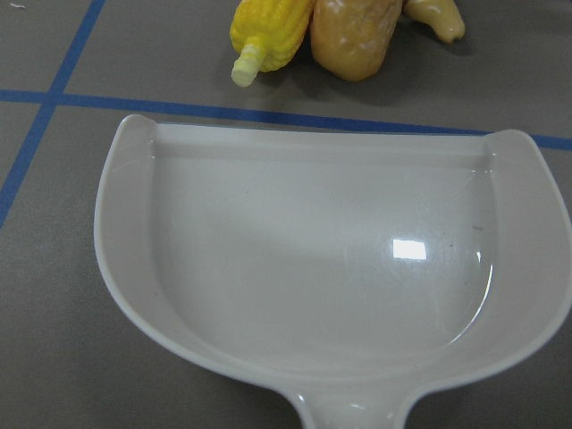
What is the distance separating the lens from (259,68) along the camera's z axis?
0.275 meters

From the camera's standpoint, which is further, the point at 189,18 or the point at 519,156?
the point at 189,18

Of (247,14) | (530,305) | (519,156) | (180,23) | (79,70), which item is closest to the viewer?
(530,305)

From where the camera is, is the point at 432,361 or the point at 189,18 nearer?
the point at 432,361

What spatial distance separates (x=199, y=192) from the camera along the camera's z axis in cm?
25.0

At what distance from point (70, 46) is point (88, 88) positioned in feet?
0.161

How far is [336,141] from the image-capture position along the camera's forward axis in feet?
0.877

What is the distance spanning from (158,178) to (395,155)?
0.486 feet

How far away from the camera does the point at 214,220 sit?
242 mm

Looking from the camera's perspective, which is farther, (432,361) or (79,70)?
(79,70)

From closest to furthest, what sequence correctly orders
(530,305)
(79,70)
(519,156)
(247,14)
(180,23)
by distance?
(530,305)
(519,156)
(247,14)
(79,70)
(180,23)

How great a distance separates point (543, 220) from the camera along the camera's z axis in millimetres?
217

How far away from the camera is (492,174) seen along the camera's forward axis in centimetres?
25.7

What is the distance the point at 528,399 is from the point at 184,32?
0.324 metres

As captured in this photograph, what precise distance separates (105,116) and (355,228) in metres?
0.181

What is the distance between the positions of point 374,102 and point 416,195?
78mm

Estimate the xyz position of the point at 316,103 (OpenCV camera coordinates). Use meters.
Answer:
(0.021, -0.079, 0.288)

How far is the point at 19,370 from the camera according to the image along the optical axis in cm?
20.1

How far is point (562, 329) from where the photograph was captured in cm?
21.8

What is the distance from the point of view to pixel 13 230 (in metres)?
0.237

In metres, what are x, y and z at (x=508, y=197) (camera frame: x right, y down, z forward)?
(0.130, -0.012, 0.242)

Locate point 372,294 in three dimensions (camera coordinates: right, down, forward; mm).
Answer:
(46, 42, 223)

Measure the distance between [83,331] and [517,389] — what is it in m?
0.218
